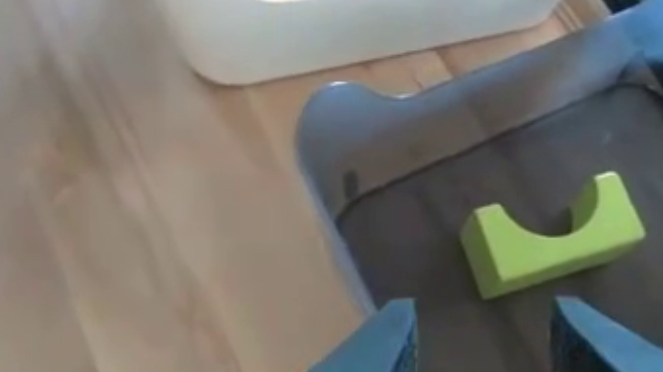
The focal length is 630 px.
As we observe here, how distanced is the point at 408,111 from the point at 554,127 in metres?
0.090

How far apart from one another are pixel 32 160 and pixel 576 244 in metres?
0.209

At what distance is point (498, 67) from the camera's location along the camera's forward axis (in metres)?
0.229

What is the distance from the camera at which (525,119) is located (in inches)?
10.96

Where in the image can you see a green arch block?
[554, 234]

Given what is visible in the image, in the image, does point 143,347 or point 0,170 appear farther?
point 0,170

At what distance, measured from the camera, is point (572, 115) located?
28.1cm

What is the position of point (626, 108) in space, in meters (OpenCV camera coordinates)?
(0.139, -0.037, 0.284)

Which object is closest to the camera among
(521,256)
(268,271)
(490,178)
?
(521,256)

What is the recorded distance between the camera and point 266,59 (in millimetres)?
265

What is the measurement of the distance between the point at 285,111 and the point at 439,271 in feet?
0.306

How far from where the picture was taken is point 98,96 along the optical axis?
0.275m

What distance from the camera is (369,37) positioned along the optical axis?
268 millimetres

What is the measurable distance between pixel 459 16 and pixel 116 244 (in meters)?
0.165

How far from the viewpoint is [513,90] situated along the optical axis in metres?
0.254

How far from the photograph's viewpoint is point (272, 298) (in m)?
0.244

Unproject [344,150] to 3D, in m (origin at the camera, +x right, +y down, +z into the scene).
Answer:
(0.005, -0.012, 0.226)

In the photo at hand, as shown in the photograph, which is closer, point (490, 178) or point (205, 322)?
point (205, 322)
